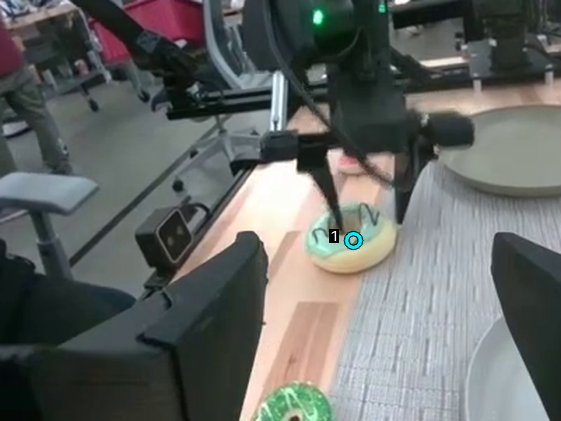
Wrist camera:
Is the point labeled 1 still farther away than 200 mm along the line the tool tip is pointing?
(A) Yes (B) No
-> A
